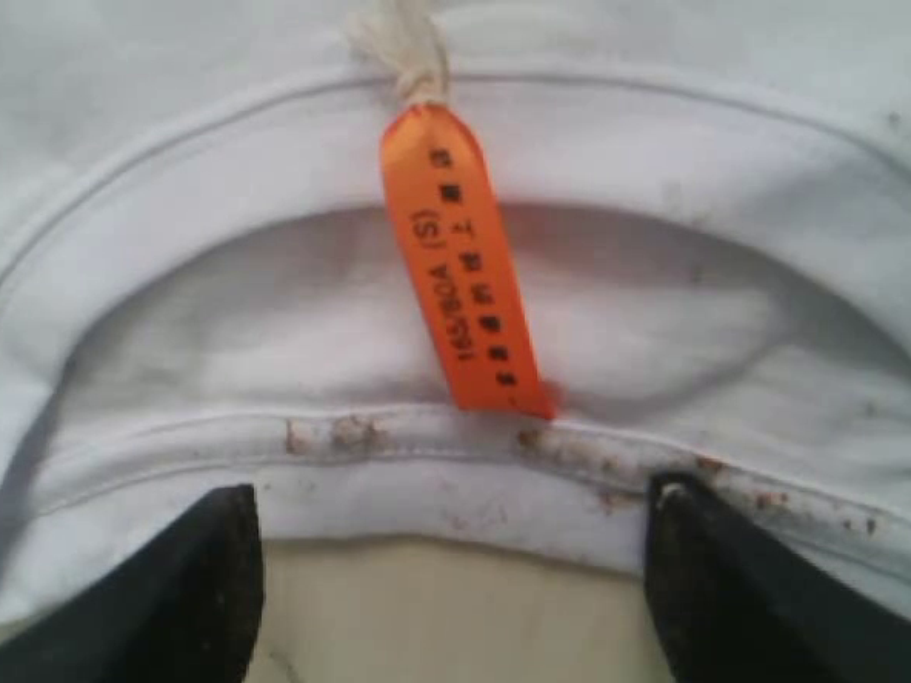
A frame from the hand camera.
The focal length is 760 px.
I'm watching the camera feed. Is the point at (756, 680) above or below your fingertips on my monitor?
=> below
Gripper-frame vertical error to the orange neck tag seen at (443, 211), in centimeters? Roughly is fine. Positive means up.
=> +5
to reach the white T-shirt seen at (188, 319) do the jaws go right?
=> no
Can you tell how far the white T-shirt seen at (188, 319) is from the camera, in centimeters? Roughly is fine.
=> 12
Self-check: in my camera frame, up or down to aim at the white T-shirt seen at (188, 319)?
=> up
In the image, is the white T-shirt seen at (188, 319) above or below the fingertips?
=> above
